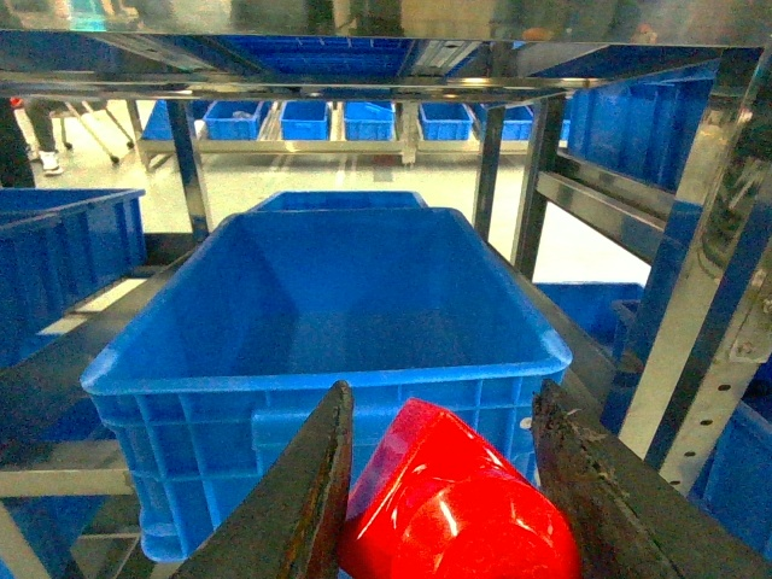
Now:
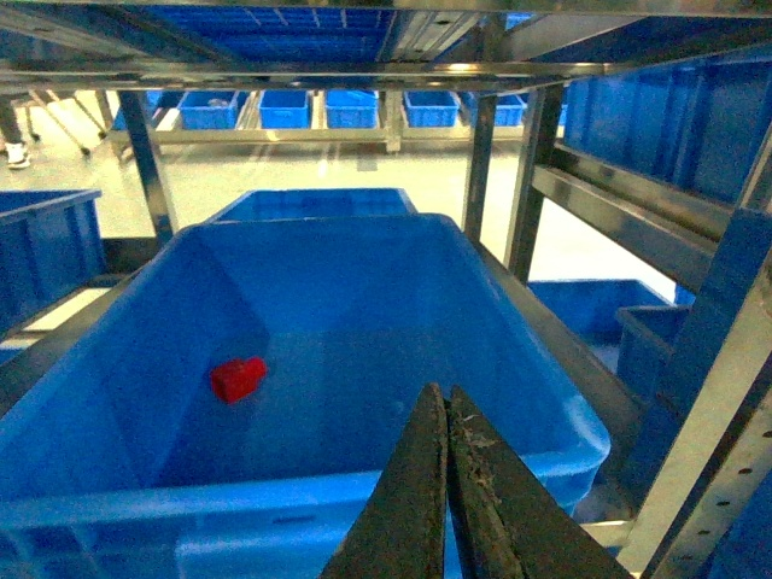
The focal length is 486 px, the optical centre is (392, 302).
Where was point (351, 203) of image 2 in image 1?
[370, 204]
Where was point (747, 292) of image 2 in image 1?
[685, 255]
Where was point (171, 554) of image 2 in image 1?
[246, 424]
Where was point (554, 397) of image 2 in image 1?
[533, 332]
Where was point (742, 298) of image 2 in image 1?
[682, 261]
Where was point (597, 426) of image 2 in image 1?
[564, 348]
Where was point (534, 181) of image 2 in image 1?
[539, 186]
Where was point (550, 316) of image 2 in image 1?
[547, 301]
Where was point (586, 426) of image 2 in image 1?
[555, 348]
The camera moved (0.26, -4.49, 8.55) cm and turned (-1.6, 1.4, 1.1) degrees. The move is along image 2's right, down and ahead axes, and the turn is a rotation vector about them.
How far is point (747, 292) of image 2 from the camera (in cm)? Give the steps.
Same point in image 1: (685, 255)
Lens distortion: small
Corrected for the turn = (685, 255) rotated by (1.6, -1.4, -1.1) degrees = (669, 237)
Shift in x = 669 - 747 = -78 px
Pixels from centre = 669 - 392 = 277 px
Depth = (focal length * move right - pixels from centre * move ahead) / shift = (486 * 0.26 - 277 * 8.55) / (-78) = (126.36 - 2368.35) / (-78) = -2241.99 / (-78) = 28.7 cm
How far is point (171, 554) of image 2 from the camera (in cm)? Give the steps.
Same point in image 1: (246, 424)
Lens distortion: small
Corrected for the turn = (246, 424) rotated by (1.6, -1.4, -1.1) degrees = (236, 413)
Shift in y = 413 - 554 = -141 px
Pixels from centre = 413 - 302 = 111 px
Depth = (focal length * move down - pixels from centre * move ahead) / shift = (486 * (-4.49) - 111 * 8.55) / (-141) = (-2182.14 - 949.05) / (-141) = -3131.19 / (-141) = 22.2 cm
